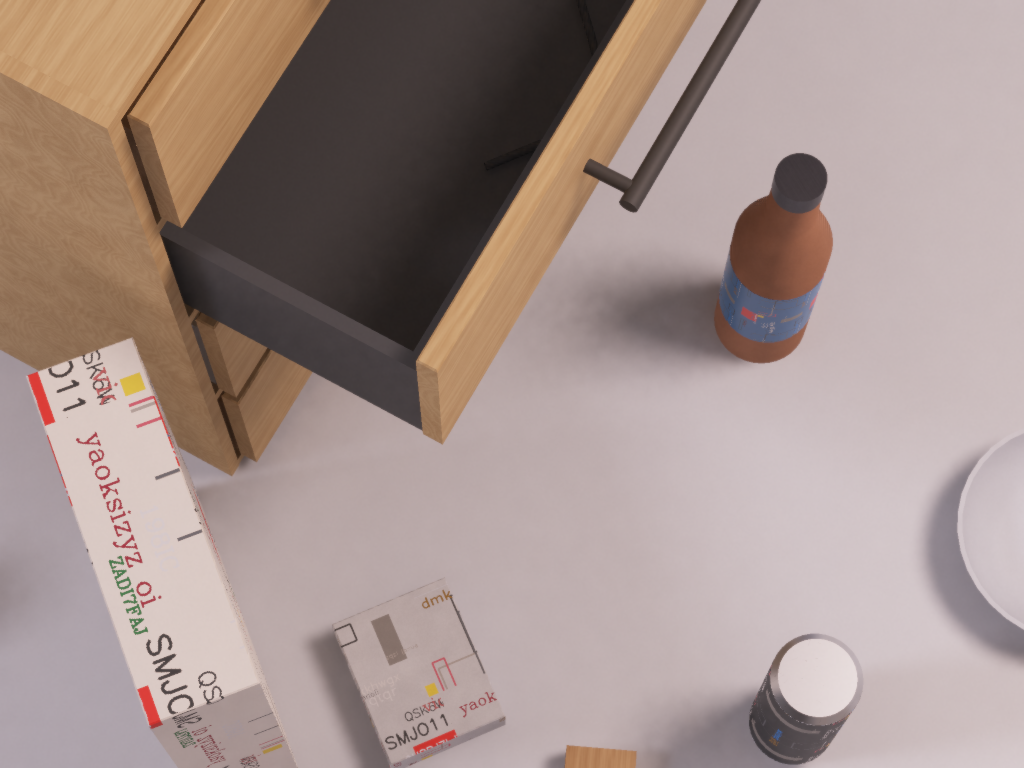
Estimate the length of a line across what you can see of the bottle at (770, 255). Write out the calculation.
True size: about 5.8 cm
Opposite edges: (730, 245), (825, 269)
Size in pixels = sqrt((825 - 730)^2 + (269 - 245)^2) = 98 px
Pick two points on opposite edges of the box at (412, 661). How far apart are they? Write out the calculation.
True size: about 9.8 cm
Opposite edges: (387, 601), (450, 747)
Size in pixels = sqrt((450 - 387)^2 + (747 - 601)^2) = 159 px
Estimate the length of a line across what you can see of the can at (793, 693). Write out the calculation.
True size: about 5.1 cm
Opposite edges: (764, 679), (845, 719)
Size in pixels = sqrt((845 - 764)^2 + (719 - 679)^2) = 90 px
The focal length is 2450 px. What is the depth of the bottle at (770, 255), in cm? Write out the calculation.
Distance from the camera = focal length * true size / size in pixels = 2450 * 5.8 / 98 = 145.0 cm
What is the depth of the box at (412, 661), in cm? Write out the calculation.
Distance from the camera = focal length * true size / size in pixels = 2450 * 9.8 / 159 = 151.0 cm
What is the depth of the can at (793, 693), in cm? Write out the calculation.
Distance from the camera = focal length * true size / size in pixels = 2450 * 5.1 / 90 = 138.8 cm
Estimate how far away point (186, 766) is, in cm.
134.4
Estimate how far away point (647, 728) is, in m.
1.512
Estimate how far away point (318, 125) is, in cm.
134.7
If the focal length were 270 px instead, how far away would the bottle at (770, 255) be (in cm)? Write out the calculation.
Distance from the camera = focal length * true size / size in pixels = 270 * 5.8 / 98 = 16.0 cm
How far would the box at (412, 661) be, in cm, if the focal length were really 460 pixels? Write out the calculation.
Distance from the camera = focal length * true size / size in pixels = 460 * 9.8 / 159 = 28.4 cm
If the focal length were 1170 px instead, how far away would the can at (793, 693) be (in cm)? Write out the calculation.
Distance from the camera = focal length * true size / size in pixels = 1170 * 5.1 / 90 = 66.3 cm
